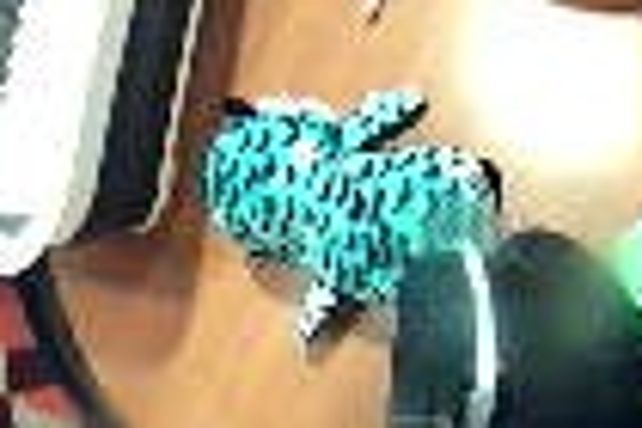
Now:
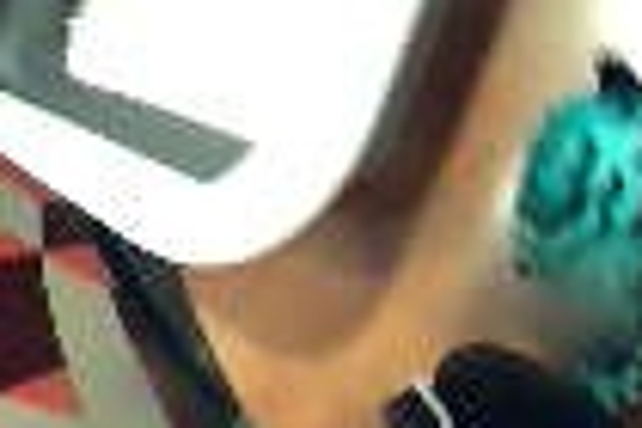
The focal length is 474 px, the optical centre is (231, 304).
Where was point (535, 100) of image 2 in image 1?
hidden
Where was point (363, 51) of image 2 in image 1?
[66, 142]
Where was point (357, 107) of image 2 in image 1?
[67, 167]
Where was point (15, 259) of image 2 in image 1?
out of view
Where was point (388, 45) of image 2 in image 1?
[76, 137]
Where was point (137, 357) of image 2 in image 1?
out of view
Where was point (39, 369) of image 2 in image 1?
out of view
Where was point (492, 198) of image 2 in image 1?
hidden
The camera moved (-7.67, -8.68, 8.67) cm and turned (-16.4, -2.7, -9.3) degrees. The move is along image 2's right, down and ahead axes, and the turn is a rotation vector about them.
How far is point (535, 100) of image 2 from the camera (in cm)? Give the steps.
In image 1: hidden, so can't triangulate
Estimated depth ≈ 16.3 cm
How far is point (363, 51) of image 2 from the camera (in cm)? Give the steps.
In image 1: (66, 142)
Lens distortion: too large to triangulate
Estimated depth ≈ 9.0 cm
